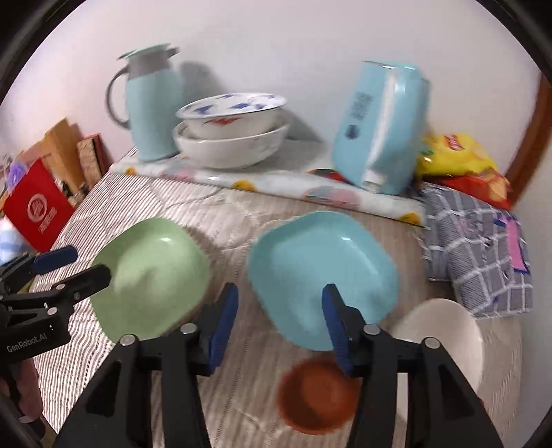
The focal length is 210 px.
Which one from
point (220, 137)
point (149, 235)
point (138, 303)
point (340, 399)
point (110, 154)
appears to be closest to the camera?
point (340, 399)

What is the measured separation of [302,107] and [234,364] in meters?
0.442

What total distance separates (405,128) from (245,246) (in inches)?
9.06

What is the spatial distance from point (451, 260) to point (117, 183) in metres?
0.572

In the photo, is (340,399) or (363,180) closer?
(340,399)

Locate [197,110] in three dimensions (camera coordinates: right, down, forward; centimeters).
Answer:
(-15.5, -23.2, 32.7)

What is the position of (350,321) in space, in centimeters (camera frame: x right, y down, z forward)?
(2.9, 3.6, 8.1)

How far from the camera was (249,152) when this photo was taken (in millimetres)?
278

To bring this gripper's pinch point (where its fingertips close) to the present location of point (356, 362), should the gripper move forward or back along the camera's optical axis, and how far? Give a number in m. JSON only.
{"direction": "back", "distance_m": 0.068}

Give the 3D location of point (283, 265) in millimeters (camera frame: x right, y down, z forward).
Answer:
(3, 34, 231)

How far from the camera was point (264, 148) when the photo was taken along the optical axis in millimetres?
285

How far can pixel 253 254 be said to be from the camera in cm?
21.5

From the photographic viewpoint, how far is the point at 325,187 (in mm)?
282

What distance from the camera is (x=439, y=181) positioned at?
0.995ft

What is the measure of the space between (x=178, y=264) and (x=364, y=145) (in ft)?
0.937

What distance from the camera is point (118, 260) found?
0.698 feet

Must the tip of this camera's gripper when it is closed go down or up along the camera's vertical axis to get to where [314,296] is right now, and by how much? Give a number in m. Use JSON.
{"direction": "down", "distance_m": 0.028}

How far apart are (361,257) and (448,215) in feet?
0.439

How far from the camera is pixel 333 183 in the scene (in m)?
0.288

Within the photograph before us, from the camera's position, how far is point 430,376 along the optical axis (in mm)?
44

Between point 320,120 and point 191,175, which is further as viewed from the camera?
point 320,120

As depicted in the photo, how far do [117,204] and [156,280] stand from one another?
199 mm

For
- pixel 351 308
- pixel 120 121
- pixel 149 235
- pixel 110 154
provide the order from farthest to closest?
pixel 110 154 → pixel 120 121 → pixel 149 235 → pixel 351 308

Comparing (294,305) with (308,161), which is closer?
(294,305)

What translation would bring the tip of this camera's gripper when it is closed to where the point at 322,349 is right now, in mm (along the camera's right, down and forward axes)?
(35, 60, 29)

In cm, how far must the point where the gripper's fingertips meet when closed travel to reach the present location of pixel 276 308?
6.9

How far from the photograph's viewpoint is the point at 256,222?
27.6 centimetres
